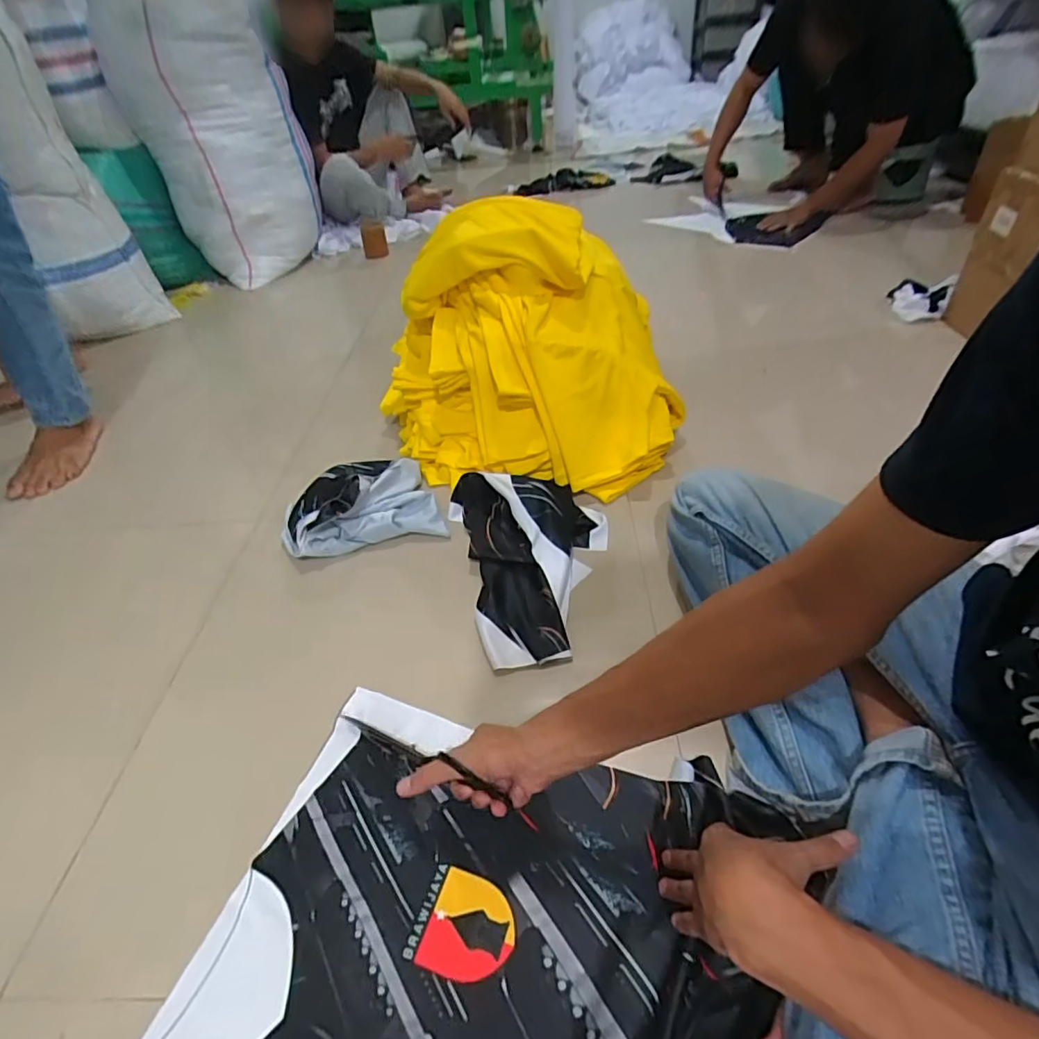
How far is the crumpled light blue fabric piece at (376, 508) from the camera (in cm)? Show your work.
Endpoints: (282, 533), (438, 505)
Physical span ≈ 24.4 cm
Span in the image = √((438 − 282)² + (533 − 505)²) = 158 px
Focal length ≈ 560 px
Depth = focal length × physical span ÷ span in the image = 560 × 24.4 ÷ 158 = 86.5 cm
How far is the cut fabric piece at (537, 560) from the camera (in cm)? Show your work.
Endpoints: (525, 476), (525, 668)
Physical span ≈ 26.3 cm
Span in the image = 668 − 476 = 192 px
Depth = focal length × physical span ÷ span in the image = 560 × 26.3 ÷ 192 = 76.7 cm
